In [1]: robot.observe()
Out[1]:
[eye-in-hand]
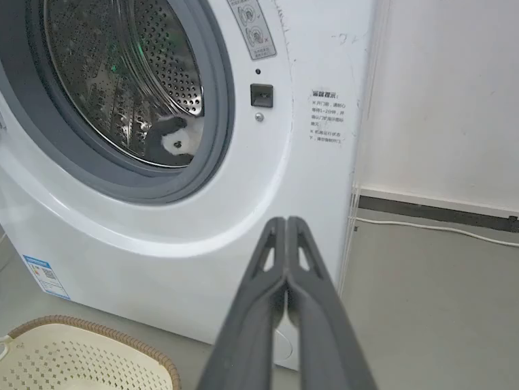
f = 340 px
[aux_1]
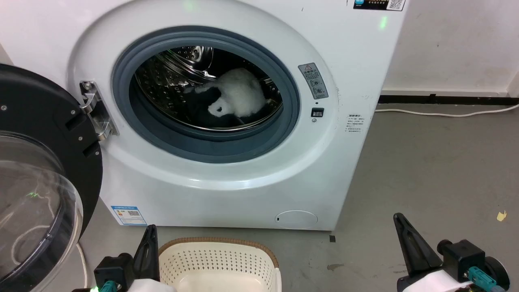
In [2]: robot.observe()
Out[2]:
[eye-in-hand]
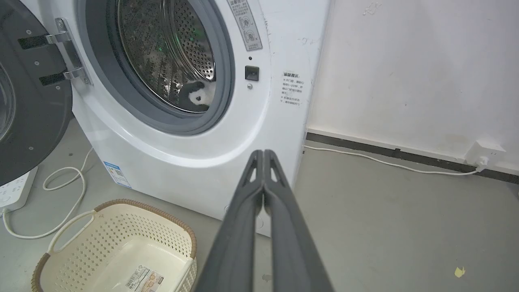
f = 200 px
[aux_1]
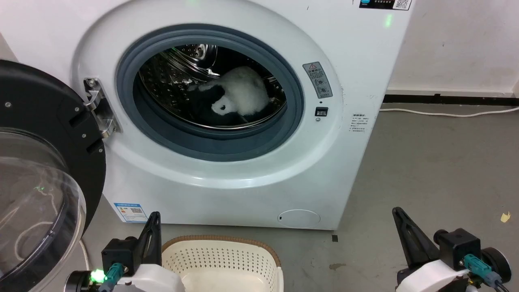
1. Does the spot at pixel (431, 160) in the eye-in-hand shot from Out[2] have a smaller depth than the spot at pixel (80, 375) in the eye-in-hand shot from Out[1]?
no
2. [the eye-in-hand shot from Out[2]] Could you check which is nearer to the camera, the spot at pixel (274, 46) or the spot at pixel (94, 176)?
the spot at pixel (274, 46)
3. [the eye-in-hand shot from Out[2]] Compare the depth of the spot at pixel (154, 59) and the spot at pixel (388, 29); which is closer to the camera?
the spot at pixel (154, 59)
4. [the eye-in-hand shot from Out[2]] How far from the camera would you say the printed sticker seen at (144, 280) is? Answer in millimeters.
about 493mm
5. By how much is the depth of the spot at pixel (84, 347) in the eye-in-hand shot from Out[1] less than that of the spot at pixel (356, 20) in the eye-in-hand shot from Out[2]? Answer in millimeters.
108mm
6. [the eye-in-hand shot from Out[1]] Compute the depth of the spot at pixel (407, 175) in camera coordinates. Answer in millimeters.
about 856mm
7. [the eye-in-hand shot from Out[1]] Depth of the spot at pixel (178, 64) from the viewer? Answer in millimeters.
about 567mm
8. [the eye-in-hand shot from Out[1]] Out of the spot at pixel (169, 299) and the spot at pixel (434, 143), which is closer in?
the spot at pixel (169, 299)
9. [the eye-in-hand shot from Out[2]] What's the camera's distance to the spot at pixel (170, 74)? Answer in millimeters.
about 534mm
